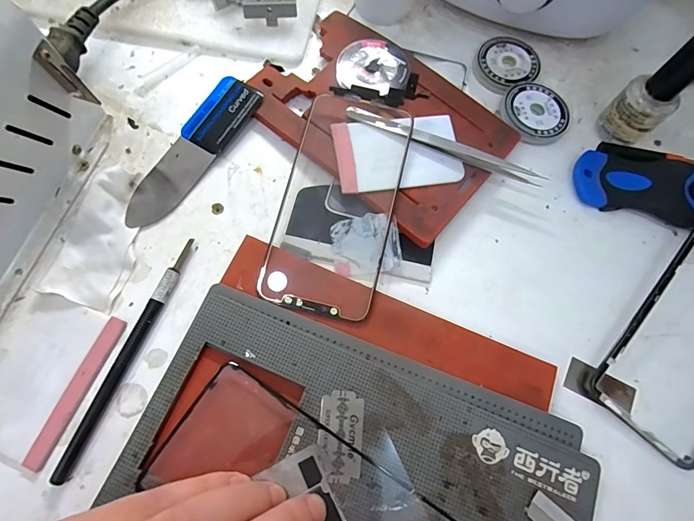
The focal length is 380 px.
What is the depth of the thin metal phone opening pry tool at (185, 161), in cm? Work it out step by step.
Edge pixels: (248, 84), (129, 227)
Physical span across the line of sight: about 12.0 cm
Span in pixels = sqrt((248 - 129)^2 + (227 - 84)^2) = 186 px
Distance = focal length * physical span / span in pixels = 380 * 12.0 / 186 = 24.5 cm
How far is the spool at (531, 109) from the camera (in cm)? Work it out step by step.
Edge pixels: (501, 113), (570, 113)
Physical span across the line of sight: about 4.9 cm
Span in pixels = 570 - 501 = 69 px
Distance = focal length * physical span / span in pixels = 380 * 4.9 / 69 = 27.0 cm
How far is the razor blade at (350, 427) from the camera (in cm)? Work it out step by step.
Edge pixels: (343, 390), (336, 483)
Physical span across the line of sight: about 4.7 cm
Span in pixels = sqrt((343 - 336)^2 + (483 - 390)^2) = 93 px
Distance = focal length * physical span / span in pixels = 380 * 4.7 / 93 = 19.2 cm
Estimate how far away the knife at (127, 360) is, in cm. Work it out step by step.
Edge pixels: (193, 239), (54, 485)
Physical span across the line of sight: about 15.6 cm
Span in pixels = sqrt((193 - 54)^2 + (485 - 239)^2) = 283 px
Distance = focal length * physical span / span in pixels = 380 * 15.6 / 283 = 20.9 cm
